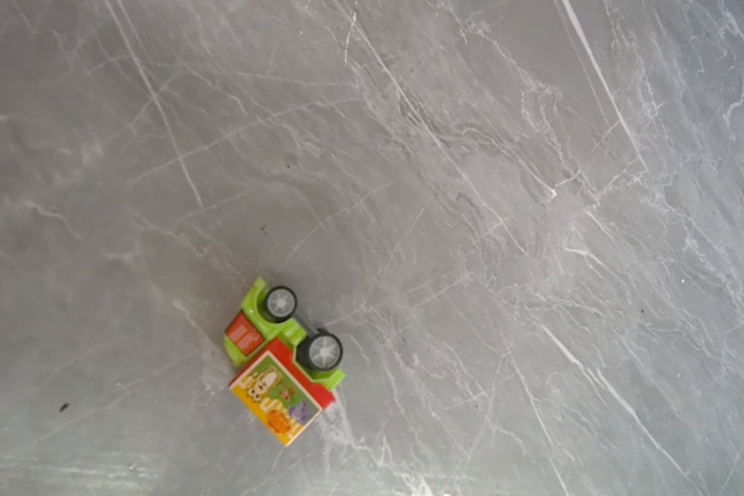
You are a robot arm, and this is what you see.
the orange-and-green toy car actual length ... 0.044 m
